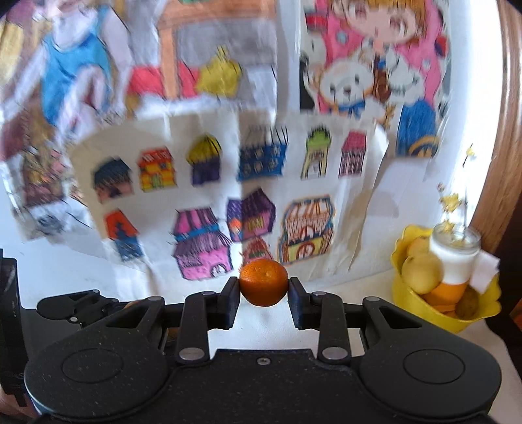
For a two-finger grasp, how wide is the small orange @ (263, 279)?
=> About 27mm.
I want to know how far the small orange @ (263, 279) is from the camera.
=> Close to 133mm.
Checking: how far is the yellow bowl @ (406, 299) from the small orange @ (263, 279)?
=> Roughly 268mm in a straight line.
